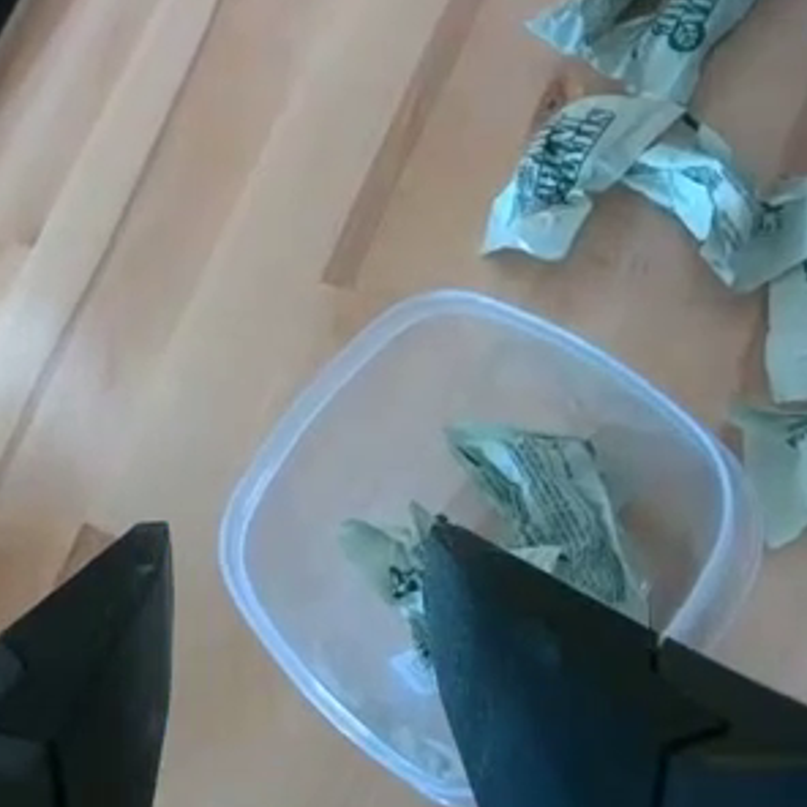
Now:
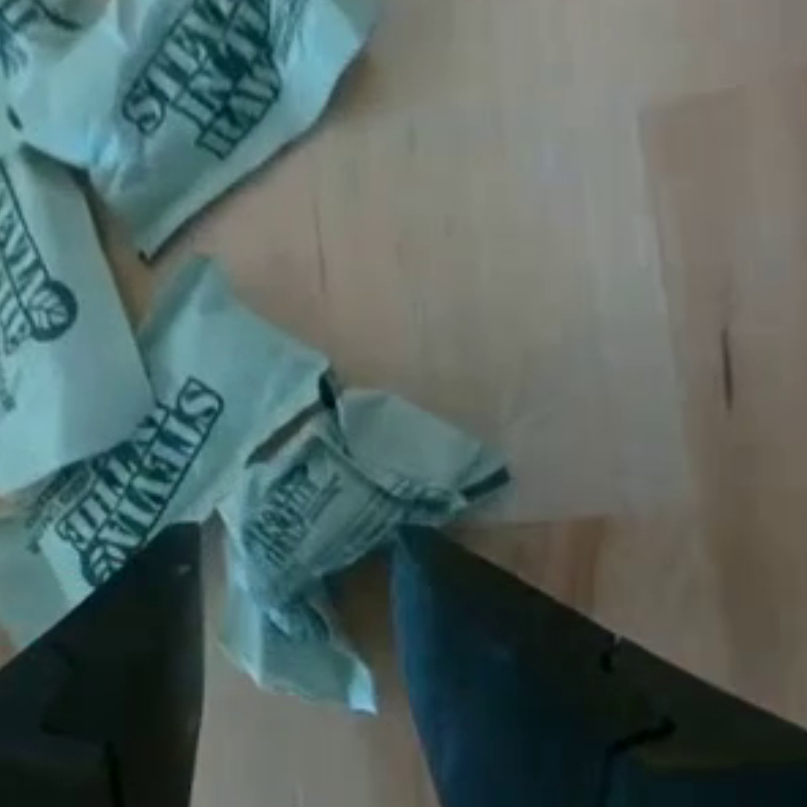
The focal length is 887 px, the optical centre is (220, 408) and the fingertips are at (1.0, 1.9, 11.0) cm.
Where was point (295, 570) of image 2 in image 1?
out of view
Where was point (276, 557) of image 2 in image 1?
out of view
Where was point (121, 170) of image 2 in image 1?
out of view
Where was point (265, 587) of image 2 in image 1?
out of view
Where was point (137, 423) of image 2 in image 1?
out of view
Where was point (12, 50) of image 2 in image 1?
out of view
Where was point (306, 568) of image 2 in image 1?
out of view
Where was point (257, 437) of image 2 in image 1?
out of view
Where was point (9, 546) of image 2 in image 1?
[772, 434]
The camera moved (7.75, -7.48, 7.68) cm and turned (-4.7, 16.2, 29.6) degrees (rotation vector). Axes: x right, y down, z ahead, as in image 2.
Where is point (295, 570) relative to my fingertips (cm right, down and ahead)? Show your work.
Same point in image 1: out of view, so can't triangulate
Depth by eye ≈ 10.8 cm
Right of the camera = (x − centre x) × depth ÷ focal length = (295 − 220) × 10.8 ÷ 887 = 0.9 cm
Down from the camera = (y − centre y) × depth ÷ focal length = (570 − 408) × 10.8 ÷ 887 = 2.0 cm
From the fingertips = (right, down, depth) − fingertips = (0.9, 2.0, 10.8) − (1.0, 1.9, 11.0) = (-0.1, 0.1, -0.2) cm
Between the fingers? yes
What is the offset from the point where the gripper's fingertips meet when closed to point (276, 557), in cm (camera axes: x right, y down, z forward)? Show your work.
Same point in image 1: out of view, so can't triangulate
Depth by eye ≈ 10.8 cm
Right of the camera = (x − centre x) × depth ÷ focal length = (276 − 220) × 10.8 ÷ 887 = 0.7 cm
Down from the camera = (y − centre y) × depth ÷ focal length = (557 − 408) × 10.8 ÷ 887 = 1.8 cm
From the fingertips = (right, down, depth) − fingertips = (0.7, 1.8, 10.8) − (1.0, 1.9, 11.0) = (-0.3, -0.1, -0.2) cm
Between the fingers? yes
